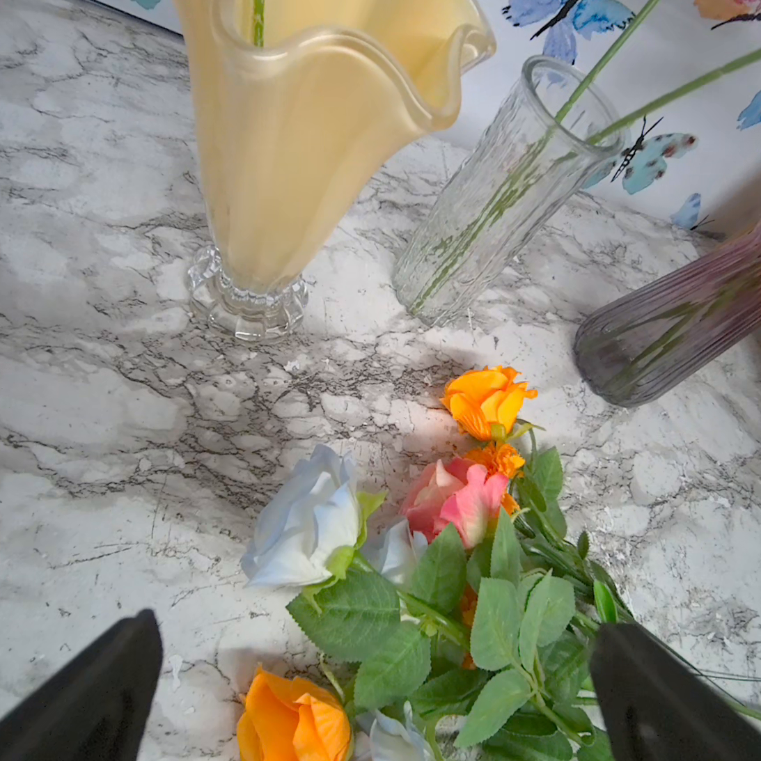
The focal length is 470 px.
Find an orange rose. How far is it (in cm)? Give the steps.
Location: (292, 724)
Edge pixels: (238, 724), (348, 748)
Span in the image = √((348 - 238)² + (748 - 724)²) = 113 px
True span ≈ 6.0 cm
Distance = focal length × true span / span in the image = 470 × 6.0 / 113 = 25.0 cm
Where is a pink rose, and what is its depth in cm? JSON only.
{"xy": [454, 495], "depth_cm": 28.7}
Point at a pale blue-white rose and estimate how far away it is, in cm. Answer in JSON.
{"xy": [310, 518], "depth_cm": 21.6}
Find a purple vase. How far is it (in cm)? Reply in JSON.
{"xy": [663, 329], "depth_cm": 40.6}
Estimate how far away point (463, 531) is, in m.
0.282
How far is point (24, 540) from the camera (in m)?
0.255
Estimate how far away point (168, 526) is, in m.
0.283
